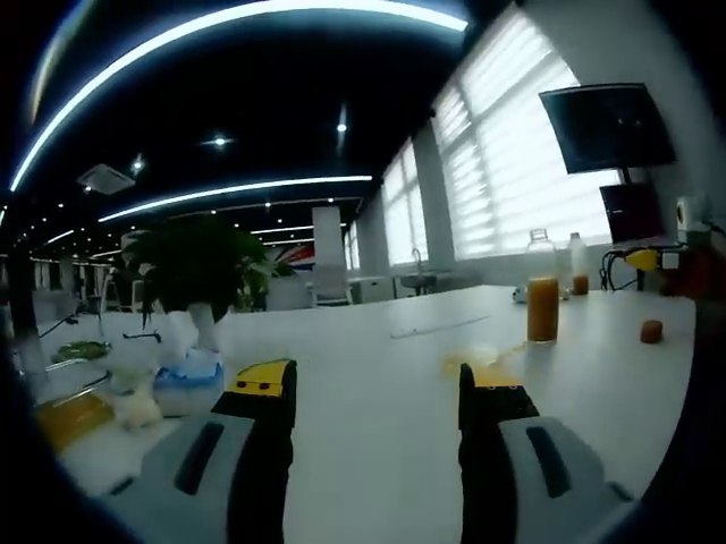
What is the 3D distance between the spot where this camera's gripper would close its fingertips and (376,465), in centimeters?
12.9

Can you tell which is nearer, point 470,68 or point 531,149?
point 531,149

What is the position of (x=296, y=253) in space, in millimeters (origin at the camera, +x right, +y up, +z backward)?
(-1670, 169, -5239)

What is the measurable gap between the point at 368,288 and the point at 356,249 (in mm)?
2926

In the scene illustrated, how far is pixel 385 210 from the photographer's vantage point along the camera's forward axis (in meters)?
4.473

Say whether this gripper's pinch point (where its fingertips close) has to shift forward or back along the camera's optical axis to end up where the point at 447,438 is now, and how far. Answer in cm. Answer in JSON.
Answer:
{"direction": "forward", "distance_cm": 5.2}

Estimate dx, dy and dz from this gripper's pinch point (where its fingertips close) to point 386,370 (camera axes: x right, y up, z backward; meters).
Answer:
(0.028, -0.131, -0.245)

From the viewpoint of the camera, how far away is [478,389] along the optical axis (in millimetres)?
78

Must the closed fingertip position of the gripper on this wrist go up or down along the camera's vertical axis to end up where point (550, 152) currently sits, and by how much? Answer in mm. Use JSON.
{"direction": "up", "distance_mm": 718}

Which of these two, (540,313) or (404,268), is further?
(404,268)

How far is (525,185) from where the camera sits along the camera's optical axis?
1.323m

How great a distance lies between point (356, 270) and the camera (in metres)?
5.952

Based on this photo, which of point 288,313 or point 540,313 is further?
point 288,313

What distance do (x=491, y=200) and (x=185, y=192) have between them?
477.1 cm

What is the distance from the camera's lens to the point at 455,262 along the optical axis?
2265mm

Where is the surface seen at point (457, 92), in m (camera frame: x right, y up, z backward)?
(0.859, 1.664, -1.828)

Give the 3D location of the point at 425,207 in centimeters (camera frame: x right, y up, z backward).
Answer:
(66.8, 64.0, -281.0)

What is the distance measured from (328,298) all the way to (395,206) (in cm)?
195.9

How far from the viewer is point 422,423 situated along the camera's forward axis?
0.686ft

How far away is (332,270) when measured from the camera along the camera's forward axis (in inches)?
118.11

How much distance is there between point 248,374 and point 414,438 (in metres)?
0.186

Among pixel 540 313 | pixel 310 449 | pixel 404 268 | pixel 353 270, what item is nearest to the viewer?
pixel 310 449

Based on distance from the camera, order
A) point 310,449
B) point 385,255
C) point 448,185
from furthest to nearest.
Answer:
point 385,255 → point 448,185 → point 310,449

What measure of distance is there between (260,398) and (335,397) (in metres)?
0.251

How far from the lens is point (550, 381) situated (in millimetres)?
216

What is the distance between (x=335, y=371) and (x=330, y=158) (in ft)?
12.745

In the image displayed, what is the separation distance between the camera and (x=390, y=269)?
4.358 m
